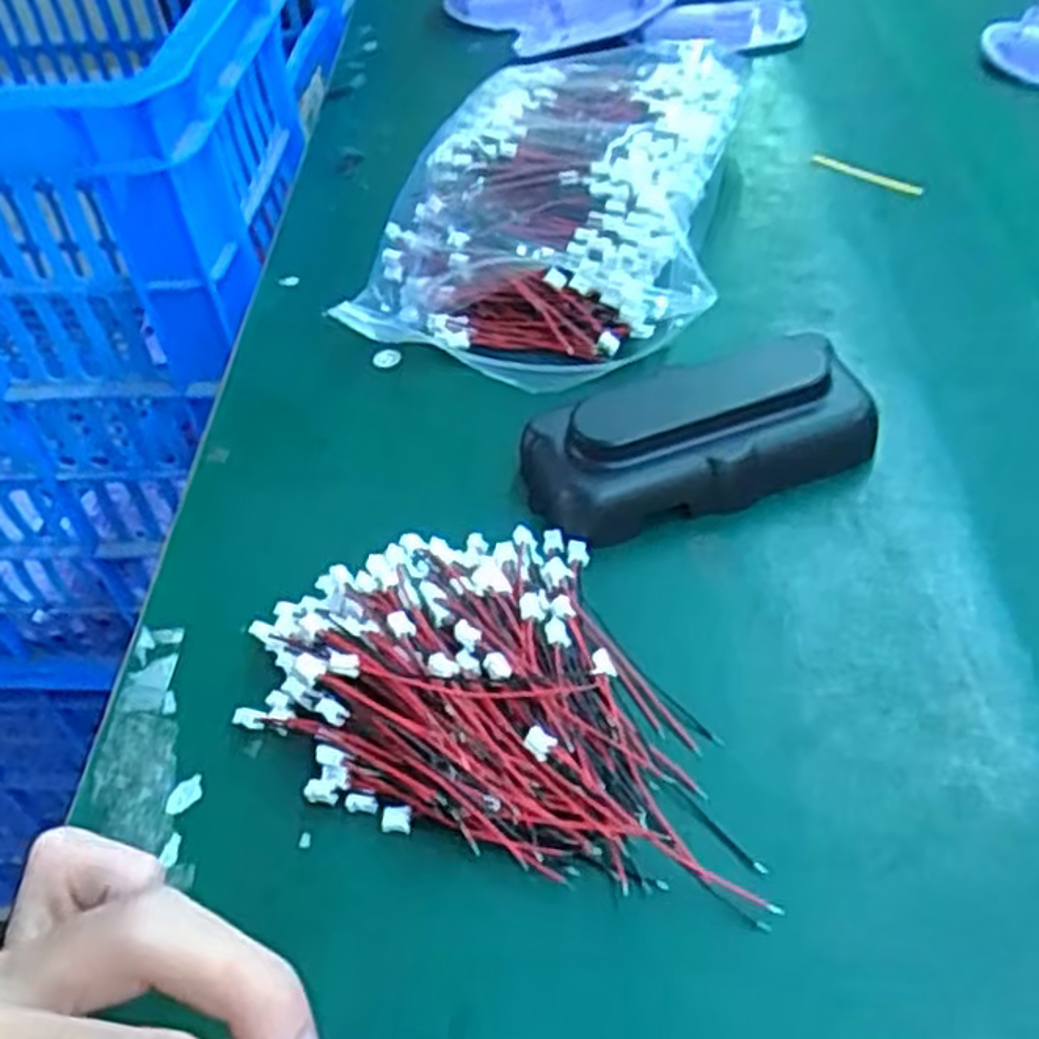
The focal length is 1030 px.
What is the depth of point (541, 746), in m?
0.269
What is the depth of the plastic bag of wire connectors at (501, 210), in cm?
41.9
